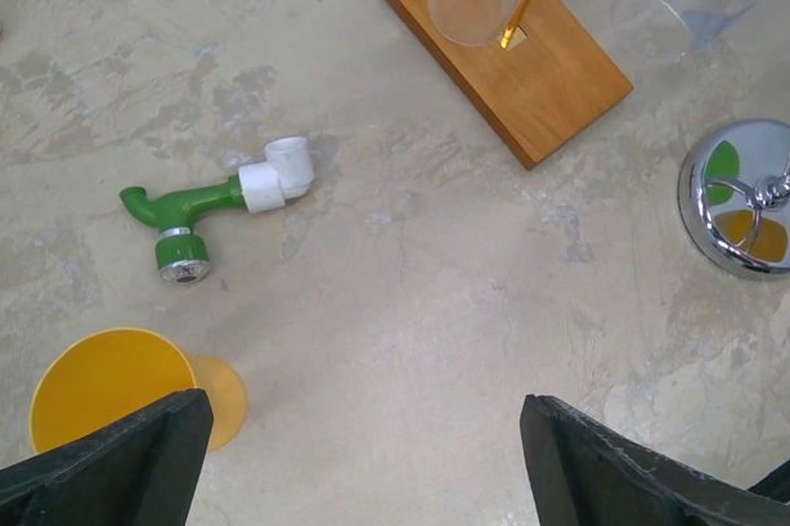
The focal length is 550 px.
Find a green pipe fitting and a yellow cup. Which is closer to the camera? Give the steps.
Green pipe fitting: at (170, 212), depth ≈ 42.7 cm
Yellow cup: at (125, 367), depth ≈ 31.3 cm
Comparison: 31.3 < 42.7
Answer: yellow cup
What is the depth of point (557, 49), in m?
0.483
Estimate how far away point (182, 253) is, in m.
0.414
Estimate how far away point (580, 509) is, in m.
0.103
